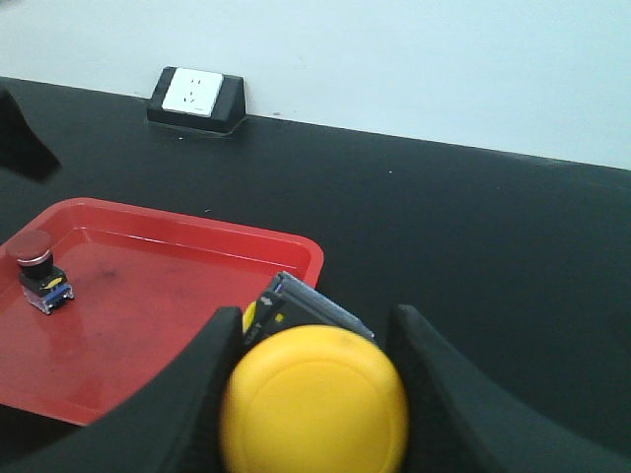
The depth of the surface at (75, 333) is 0.461 m.
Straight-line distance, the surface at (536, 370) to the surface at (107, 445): 0.472 m.
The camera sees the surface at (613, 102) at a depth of 0.739 m.
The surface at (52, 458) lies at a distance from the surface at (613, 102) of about 0.855 m.
